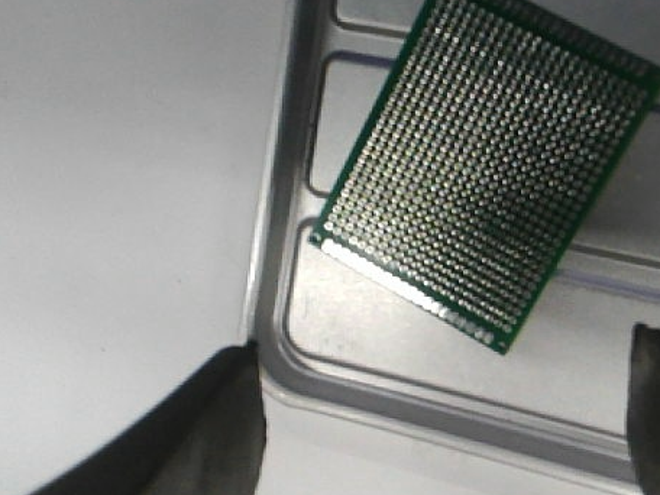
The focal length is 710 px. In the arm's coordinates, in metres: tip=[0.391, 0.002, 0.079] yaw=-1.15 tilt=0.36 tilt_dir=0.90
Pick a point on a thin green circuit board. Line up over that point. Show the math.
Thin green circuit board: at (508, 112)
Spot straight below the gripper: (491, 311)
Gap right in the picture ~ 0.005 m
Gap up in the picture ~ 0.050 m
Picture right, in the arm's axes = (cos(yaw), sin(yaw)) = (cos(-1.15), sin(-1.15)) = (0.408, -0.913)
Picture up, in the arm's axes = (-sin(yaw), cos(yaw)) = (0.913, 0.408)
Move = gap right * picture right + gap up * picture up = 0.005 * (0.408, -0.913) + 0.050 * (0.913, 0.408) = (0.048, 0.016) m
New position = tip + move = (0.391, 0.002) + (0.048, 0.016) = (0.439, 0.018) m
Length of the move = sqrt(0.048**2 + 0.016**2) = 0.051 m
Lined up before the move (within 0.02 m)? 0.051 >= 0.02, so no
